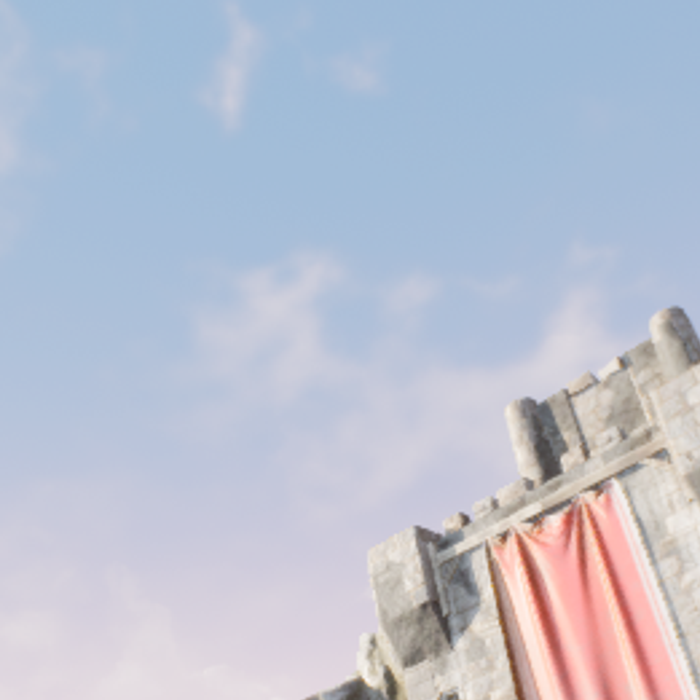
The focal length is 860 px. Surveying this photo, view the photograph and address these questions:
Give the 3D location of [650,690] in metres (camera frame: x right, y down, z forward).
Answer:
(5.40, 6.14, 14.28)

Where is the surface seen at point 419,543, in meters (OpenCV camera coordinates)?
(1.62, 4.53, 18.97)

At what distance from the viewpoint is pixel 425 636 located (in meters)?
18.1

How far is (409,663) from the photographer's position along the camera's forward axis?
59.9 ft

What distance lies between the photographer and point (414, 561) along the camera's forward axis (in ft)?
61.6

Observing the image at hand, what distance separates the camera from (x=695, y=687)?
1393 centimetres

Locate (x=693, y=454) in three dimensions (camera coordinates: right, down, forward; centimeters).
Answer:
(623, 202, 1529)

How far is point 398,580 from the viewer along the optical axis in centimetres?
1888

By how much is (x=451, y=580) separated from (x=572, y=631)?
3.41 m

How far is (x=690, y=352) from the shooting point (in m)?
22.1

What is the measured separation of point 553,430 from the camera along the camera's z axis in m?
24.5

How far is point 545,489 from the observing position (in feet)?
58.2

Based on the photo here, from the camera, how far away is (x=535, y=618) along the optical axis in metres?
16.3
